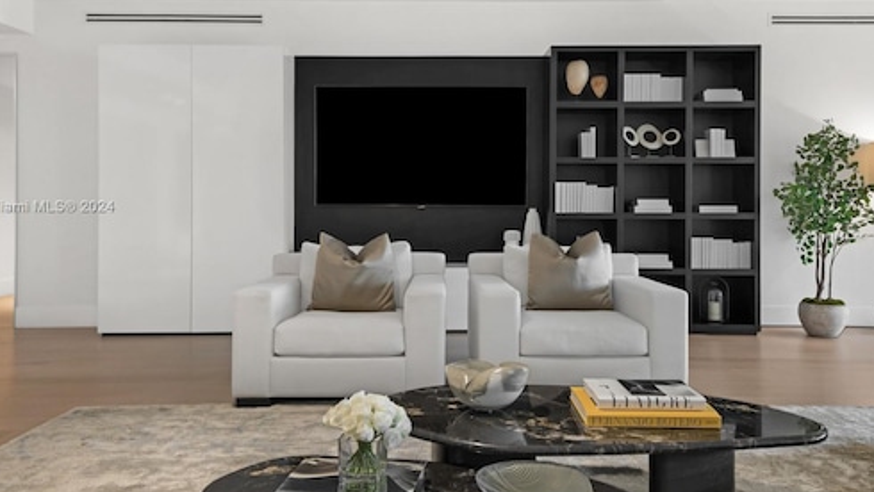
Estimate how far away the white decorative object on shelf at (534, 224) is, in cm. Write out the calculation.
Endpoints: (530, 207), (529, 243)
True span ~ 29.0 cm
Apparent span = sqrt((530 - 529)**2 + (243 - 207)**2) = 36 px
Focal length ~ 830 px
Depth = focal length * true span / apparent span = 830 * 29.0 / 36 = 668.6 cm
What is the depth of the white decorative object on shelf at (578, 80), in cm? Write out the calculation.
Endpoints: (577, 59), (577, 95)
True span ~ 28.8 cm
Apparent span = 95 - 59 = 36 px
Depth = focal length * true span / apparent span = 830 * 28.8 / 36 = 664.0 cm
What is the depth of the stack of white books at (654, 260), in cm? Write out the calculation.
Endpoints: (637, 261), (672, 261)
True span ~ 27.4 cm
Apparent span = 672 - 637 = 35 px
Depth = focal length * true span / apparent span = 830 * 27.4 / 35 = 649.8 cm
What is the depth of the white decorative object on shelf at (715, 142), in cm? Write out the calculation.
Endpoints: (694, 142), (735, 142)
True span ~ 33.0 cm
Apparent span = 735 - 694 = 41 px
Depth = focal length * true span / apparent span = 830 * 33.0 / 41 = 668.0 cm
